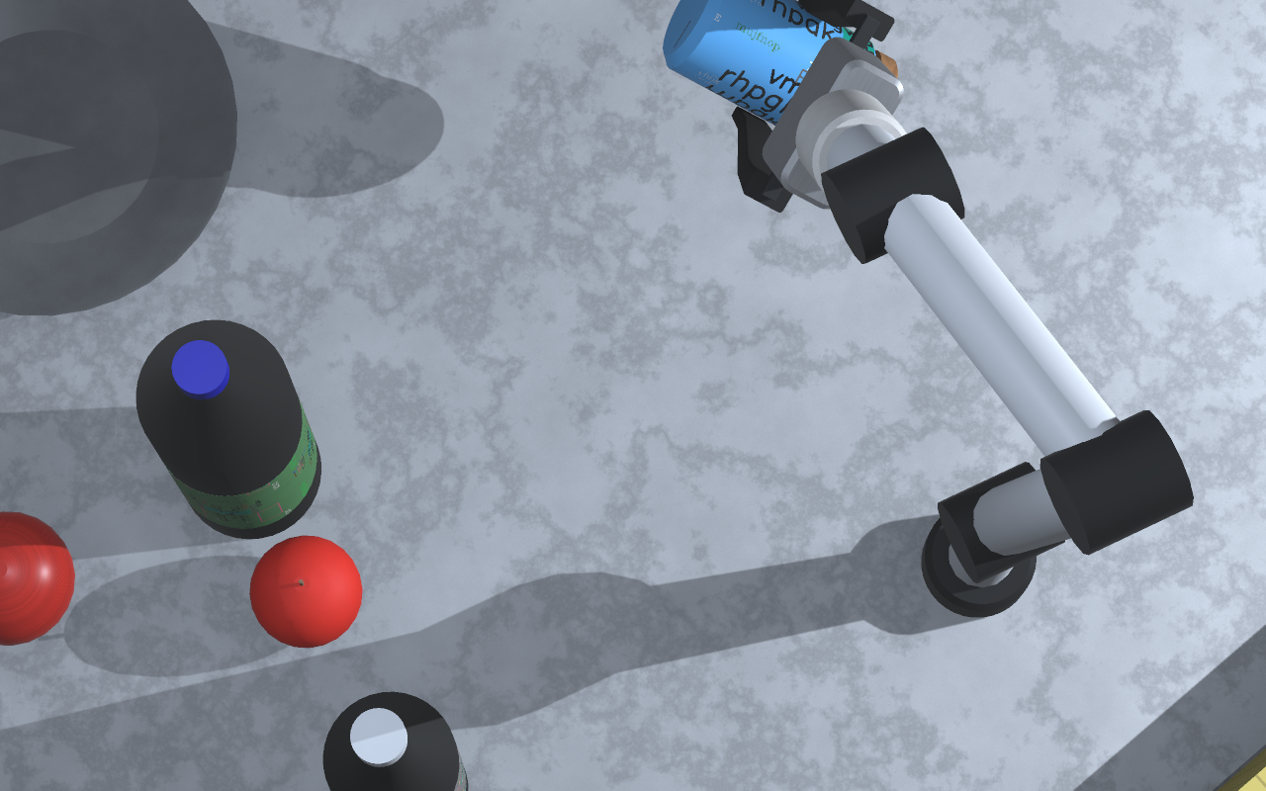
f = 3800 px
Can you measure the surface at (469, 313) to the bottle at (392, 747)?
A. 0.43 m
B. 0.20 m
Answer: A. 0.43 m
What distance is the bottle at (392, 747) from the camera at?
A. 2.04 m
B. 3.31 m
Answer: A. 2.04 m
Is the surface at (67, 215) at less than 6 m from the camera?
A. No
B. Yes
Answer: B. Yes
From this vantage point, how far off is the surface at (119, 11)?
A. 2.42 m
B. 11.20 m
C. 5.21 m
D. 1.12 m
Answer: A. 2.42 m
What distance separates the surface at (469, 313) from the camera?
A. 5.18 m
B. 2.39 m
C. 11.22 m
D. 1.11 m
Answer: B. 2.39 m
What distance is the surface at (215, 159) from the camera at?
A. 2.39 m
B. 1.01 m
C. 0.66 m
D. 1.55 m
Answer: A. 2.39 m
